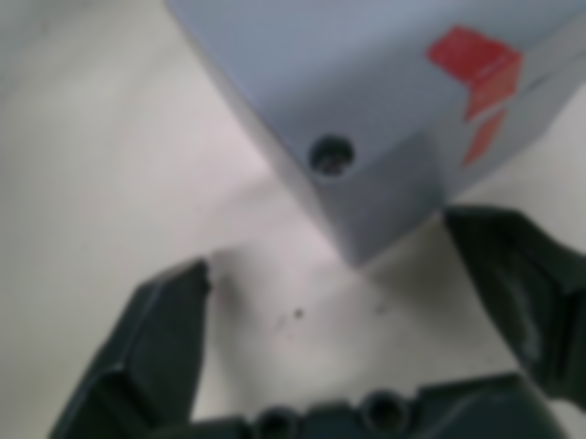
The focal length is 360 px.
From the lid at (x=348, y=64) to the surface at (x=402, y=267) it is 6.3 cm.
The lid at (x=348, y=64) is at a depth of 6.1 cm.
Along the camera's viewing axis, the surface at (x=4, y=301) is 12.3 cm out.
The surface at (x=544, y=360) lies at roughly 6.7 cm from the camera.
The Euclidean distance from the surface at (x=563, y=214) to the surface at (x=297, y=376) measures 8.7 cm.
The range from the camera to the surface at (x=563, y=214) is 10.0 cm.
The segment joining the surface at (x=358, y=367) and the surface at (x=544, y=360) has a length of 4.4 cm.
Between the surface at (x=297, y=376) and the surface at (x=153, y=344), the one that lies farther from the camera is the surface at (x=297, y=376).
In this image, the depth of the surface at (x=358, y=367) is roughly 9.7 cm.
